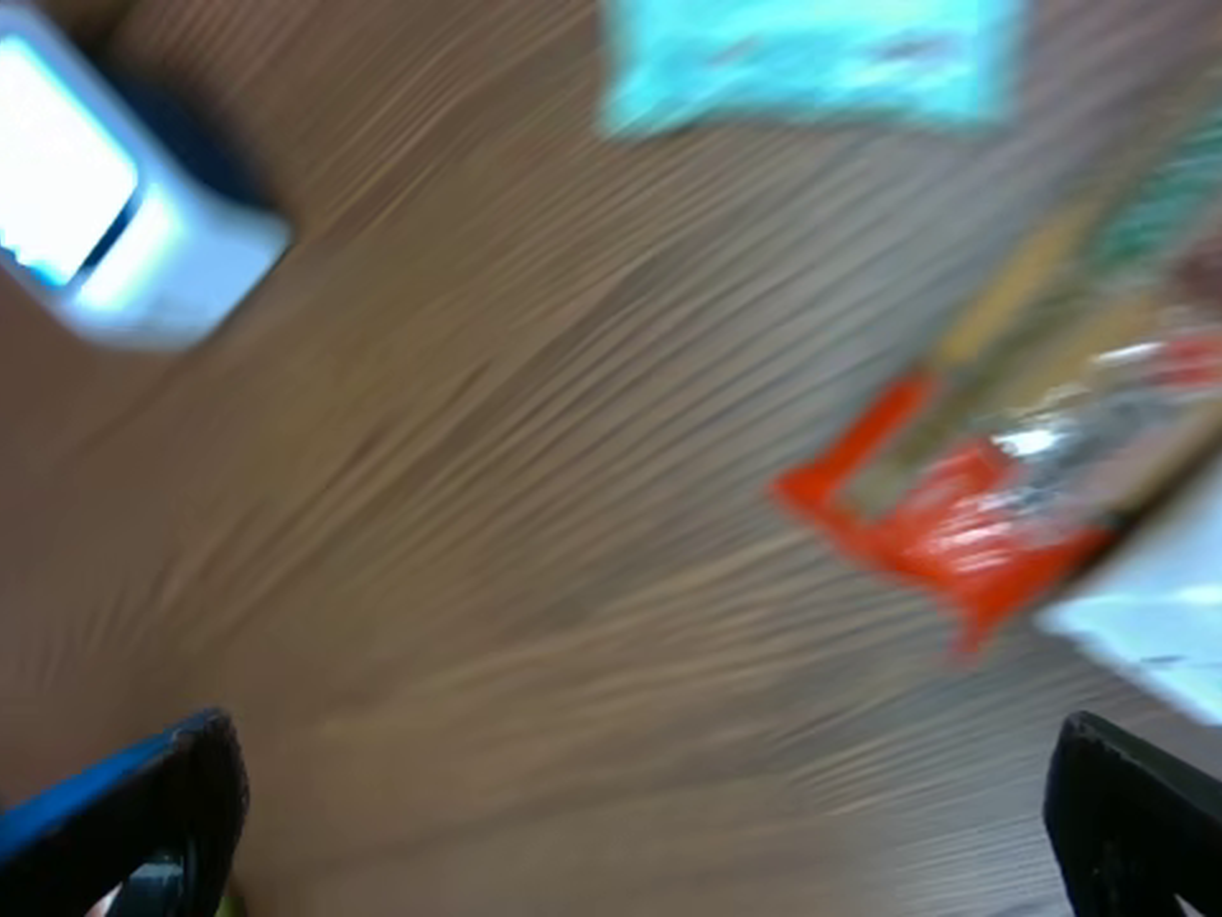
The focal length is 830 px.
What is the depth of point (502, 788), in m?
0.403
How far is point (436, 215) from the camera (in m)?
0.368
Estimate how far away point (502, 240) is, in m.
0.356
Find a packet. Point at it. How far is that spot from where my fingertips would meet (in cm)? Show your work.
Where the fingertips would meet: pixel (642, 757), depth ≈ 9.5 cm
Packet: pixel (902, 62), depth ≈ 26.7 cm
Ahead = object depth - fingertip depth = 26.7 - 9.5 = 17.2 cm
Right of the fingertips ≈ 8.4 cm
Down from the fingertips ≈ -16.2 cm
Straight-line distance = √(ahead² + right² + down²) = √(17.2² + 8.4² + (-16.2)²) = 25.1 cm
